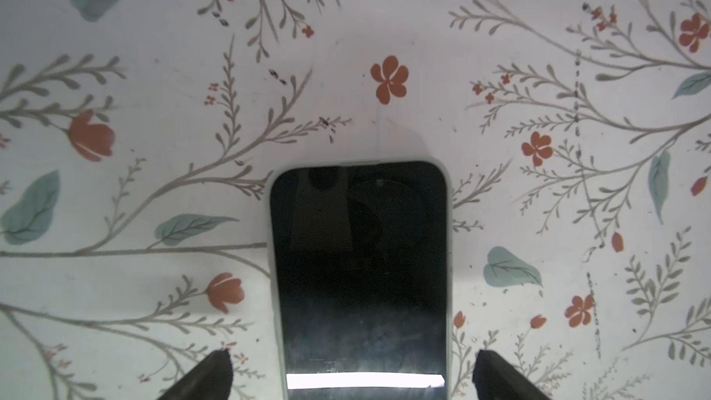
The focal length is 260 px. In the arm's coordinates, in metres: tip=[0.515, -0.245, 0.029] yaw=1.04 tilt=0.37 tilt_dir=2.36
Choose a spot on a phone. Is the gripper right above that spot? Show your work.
Phone: at (361, 284)
Where the gripper would land: (345, 330)
Offset right in the image: about 0.007 m
Offset up in the image: about 0.020 m
Image right, in the arm's axes = (cos(yaw), sin(yaw)) = (cos(1.04), sin(1.04)) = (0.506, 0.862)
Image up, in the arm's axes = (-sin(yaw), cos(yaw)) = (-0.862, 0.506)
Move = offset right * image right + offset up * image up = 0.007 * (0.506, 0.862) + 0.020 * (-0.862, 0.506) = (-0.014, 0.016) m
Target = tip + move = (0.515, -0.245) + (-0.014, 0.016) = (0.501, -0.229) m
Length of the move = sqrt((-0.014)^2 + 0.016^2) = 0.021 m
Lined up (within 0.02 m)? 0.021 >= 0.02, so no
